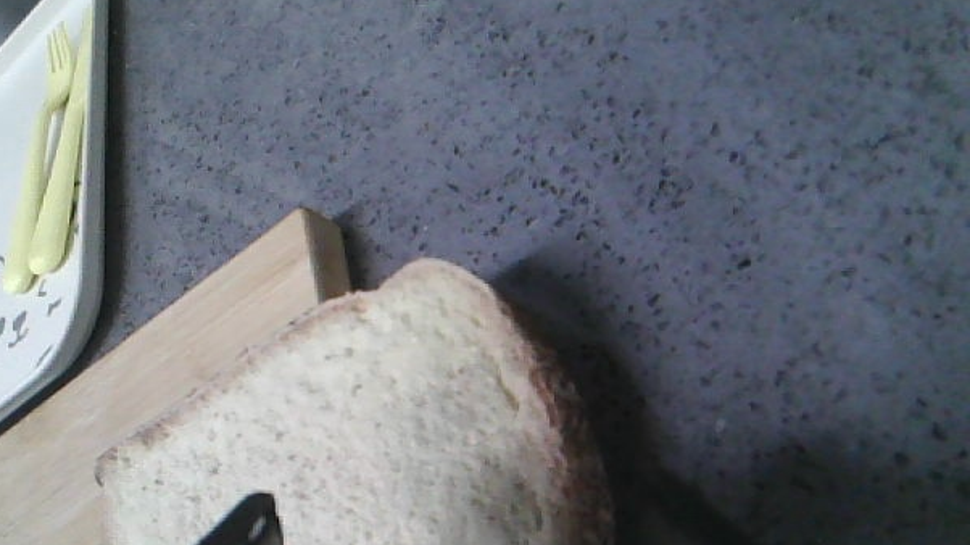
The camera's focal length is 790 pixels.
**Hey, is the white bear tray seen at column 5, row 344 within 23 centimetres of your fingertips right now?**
Nope

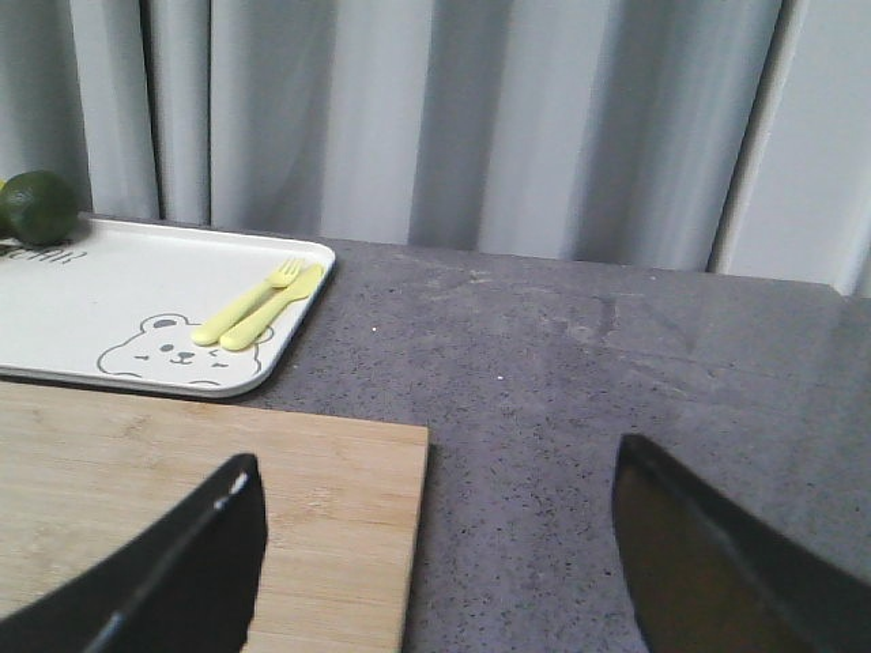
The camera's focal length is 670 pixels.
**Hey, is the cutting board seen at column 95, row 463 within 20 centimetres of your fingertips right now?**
Nope

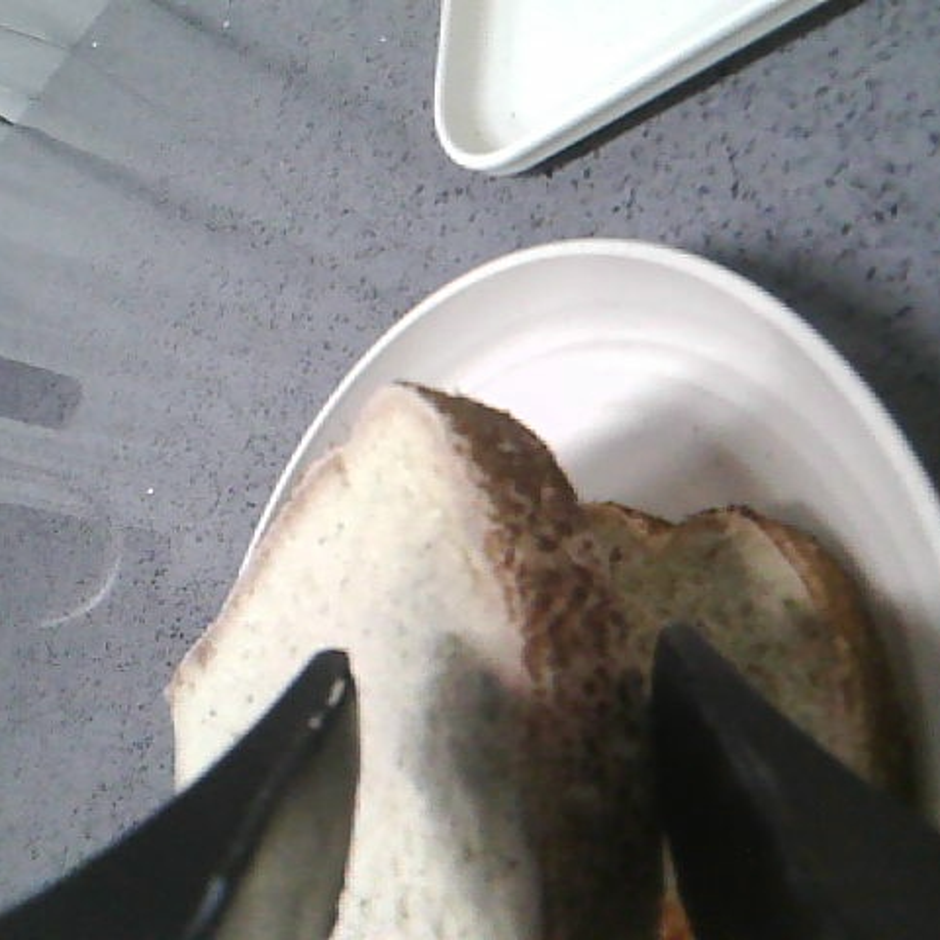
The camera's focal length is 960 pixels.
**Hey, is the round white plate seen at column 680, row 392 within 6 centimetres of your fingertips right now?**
Nope

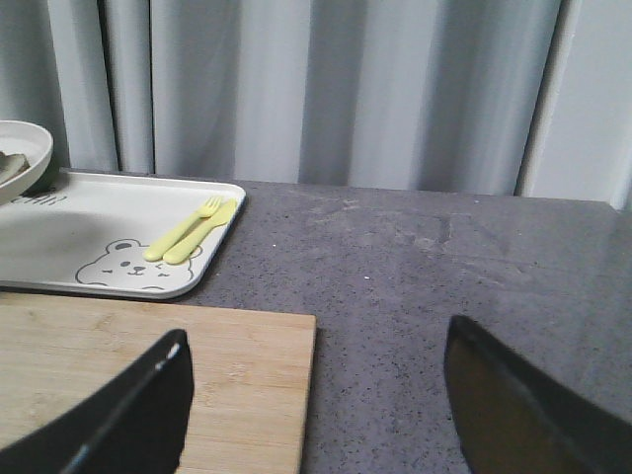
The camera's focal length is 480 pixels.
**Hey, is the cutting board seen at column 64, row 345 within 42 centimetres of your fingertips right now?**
Yep

